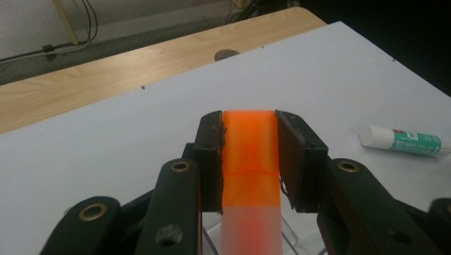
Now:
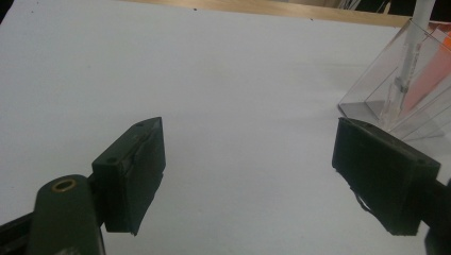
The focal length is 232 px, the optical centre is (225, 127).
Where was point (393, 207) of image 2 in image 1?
on the gripper
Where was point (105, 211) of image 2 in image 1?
on the gripper
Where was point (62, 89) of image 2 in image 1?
out of view
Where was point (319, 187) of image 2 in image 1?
out of view
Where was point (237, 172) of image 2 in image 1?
out of view
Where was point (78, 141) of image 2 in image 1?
out of view
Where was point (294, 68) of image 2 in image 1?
hidden
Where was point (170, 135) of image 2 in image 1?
out of view
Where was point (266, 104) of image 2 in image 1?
out of view
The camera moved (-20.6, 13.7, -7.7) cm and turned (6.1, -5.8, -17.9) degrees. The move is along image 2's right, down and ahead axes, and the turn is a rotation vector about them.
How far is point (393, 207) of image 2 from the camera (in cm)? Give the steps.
Match in image 1: it moves with the camera, so can't triangulate
Depth ≈ 7.1 cm
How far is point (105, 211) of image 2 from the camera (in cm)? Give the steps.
Match in image 1: it moves with the camera, so can't triangulate
Depth ≈ 6.8 cm
